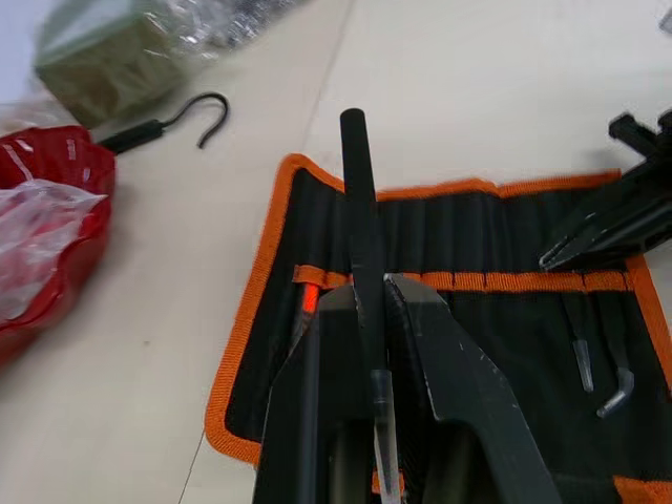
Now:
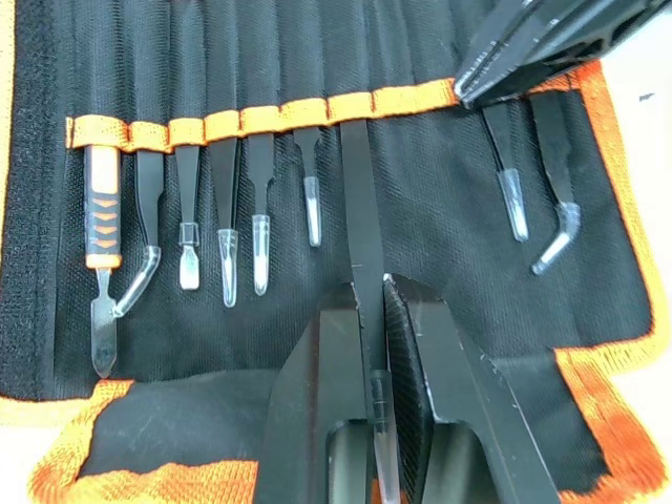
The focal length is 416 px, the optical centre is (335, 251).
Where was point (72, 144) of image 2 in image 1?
[296, 280]
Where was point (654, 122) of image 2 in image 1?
out of view
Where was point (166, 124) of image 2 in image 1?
[347, 276]
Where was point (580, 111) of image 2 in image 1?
[634, 306]
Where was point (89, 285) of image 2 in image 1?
hidden
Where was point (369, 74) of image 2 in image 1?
[483, 263]
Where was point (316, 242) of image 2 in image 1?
hidden
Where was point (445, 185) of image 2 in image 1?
[532, 344]
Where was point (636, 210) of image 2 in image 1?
out of view
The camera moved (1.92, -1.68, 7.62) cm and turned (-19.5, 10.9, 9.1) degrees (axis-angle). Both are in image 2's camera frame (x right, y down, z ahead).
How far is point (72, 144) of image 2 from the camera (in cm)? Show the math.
Same point in image 1: (296, 280)
Lens distortion: small
Without the rotation = (296, 280) rotated by (19.5, -10.9, -9.1) degrees = (204, 147)
Shift in x = 204 − 72 = 132 px
Pixels from centre = 204 − 335 = -131 px
Depth = (focal length × move right − pixels from centre × move ahead) ÷ shift = (416 × 1.92 − (-131) × 7.62) ÷ 132 = (798.72 − (-998.22)) ÷ 132 = 1796.94 ÷ 132 = 13.6 cm
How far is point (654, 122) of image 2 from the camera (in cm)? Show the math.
Same point in image 1: out of view, so can't triangulate
Estimated depth ≈ 13.3 cm
